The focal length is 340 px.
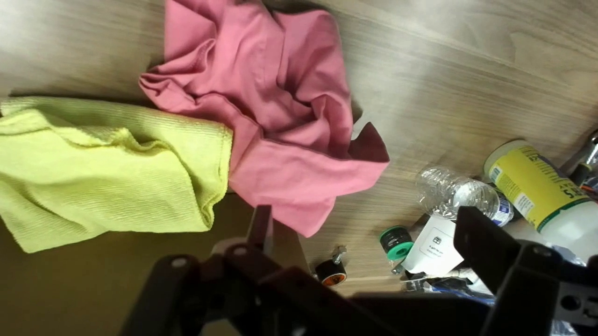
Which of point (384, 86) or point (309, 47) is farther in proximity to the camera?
point (384, 86)

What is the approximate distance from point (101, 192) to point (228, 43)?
0.161 meters

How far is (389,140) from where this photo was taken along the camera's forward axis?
1.296ft

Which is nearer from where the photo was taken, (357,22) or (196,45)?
(196,45)

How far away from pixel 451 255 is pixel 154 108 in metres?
0.463

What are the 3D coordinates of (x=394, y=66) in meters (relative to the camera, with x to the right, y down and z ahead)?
(0.088, -0.097, 0.324)

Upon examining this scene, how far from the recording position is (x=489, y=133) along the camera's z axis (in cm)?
43.8

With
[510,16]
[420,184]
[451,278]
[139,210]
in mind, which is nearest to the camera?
[139,210]

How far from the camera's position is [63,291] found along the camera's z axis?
0.852ft

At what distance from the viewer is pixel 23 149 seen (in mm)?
249

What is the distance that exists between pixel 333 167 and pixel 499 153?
299mm

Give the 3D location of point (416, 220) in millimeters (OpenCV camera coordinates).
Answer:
(185, 81, 547)

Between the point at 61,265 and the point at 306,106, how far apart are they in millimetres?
235

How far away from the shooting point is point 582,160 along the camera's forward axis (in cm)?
52.5

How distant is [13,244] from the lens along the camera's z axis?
0.276 m

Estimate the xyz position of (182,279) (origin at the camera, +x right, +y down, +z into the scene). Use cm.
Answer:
(-3.4, 3.1, 9.8)

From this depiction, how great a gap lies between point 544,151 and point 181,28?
1.710 ft

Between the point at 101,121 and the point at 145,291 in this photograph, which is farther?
the point at 101,121

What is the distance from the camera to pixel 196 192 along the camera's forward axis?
311 millimetres

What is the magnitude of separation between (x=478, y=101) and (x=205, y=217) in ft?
1.061

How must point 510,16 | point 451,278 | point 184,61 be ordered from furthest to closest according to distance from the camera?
point 451,278
point 510,16
point 184,61

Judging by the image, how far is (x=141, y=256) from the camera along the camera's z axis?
0.977 ft

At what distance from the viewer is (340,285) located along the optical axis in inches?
25.35
